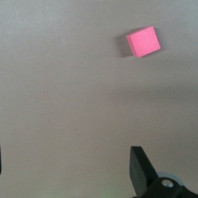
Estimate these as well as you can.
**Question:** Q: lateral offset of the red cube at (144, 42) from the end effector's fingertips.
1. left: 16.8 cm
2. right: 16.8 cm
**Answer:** 2

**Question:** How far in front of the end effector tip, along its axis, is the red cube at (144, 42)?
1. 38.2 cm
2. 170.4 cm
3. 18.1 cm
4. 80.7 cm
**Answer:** 1

